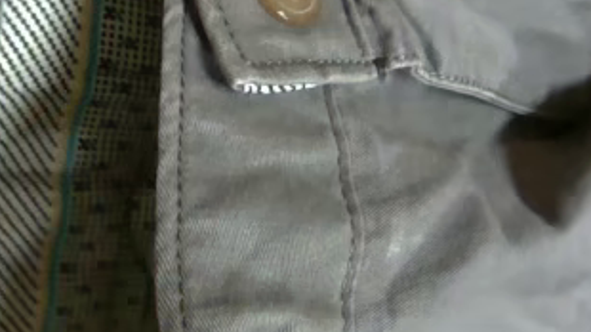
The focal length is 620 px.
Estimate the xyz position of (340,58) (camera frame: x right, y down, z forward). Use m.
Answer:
(0.010, -0.026, 0.157)

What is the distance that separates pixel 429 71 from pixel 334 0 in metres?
0.039

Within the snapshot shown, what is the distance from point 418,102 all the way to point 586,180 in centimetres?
7.3

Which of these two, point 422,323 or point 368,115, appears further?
point 422,323

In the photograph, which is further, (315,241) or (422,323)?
(422,323)

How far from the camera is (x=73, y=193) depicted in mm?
134

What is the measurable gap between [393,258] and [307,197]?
37 mm

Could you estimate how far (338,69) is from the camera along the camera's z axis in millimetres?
157

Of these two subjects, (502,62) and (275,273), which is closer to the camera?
(275,273)

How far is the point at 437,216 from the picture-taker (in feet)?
0.637

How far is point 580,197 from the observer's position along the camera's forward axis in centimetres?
22.2

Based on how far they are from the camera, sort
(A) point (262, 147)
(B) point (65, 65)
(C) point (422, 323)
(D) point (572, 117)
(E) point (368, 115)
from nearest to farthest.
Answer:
1. (B) point (65, 65)
2. (A) point (262, 147)
3. (E) point (368, 115)
4. (C) point (422, 323)
5. (D) point (572, 117)

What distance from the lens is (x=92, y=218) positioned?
0.137 meters

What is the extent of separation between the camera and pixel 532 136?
0.221 m

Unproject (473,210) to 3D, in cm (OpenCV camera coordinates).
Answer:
(5.4, 1.4, 20.3)

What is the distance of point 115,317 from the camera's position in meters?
0.145

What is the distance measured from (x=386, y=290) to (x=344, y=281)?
1.7 centimetres

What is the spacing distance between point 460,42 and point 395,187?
4.5cm

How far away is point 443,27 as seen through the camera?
7.12 inches

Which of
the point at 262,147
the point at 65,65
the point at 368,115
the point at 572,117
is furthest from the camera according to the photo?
the point at 572,117

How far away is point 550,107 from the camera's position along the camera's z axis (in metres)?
0.221

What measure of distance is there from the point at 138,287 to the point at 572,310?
0.560 feet

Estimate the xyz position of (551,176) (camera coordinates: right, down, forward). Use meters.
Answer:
(0.083, 0.004, 0.222)
